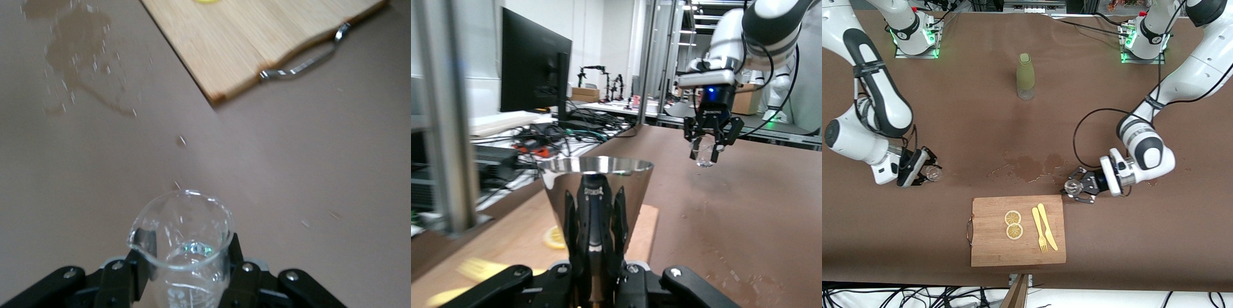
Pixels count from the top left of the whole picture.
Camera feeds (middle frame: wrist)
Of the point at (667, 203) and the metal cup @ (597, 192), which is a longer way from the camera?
point at (667, 203)
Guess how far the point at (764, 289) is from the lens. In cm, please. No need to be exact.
33
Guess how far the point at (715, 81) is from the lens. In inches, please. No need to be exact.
20
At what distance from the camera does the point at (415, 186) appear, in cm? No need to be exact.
41
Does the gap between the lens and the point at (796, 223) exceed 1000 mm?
No
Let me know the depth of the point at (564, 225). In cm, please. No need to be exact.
10
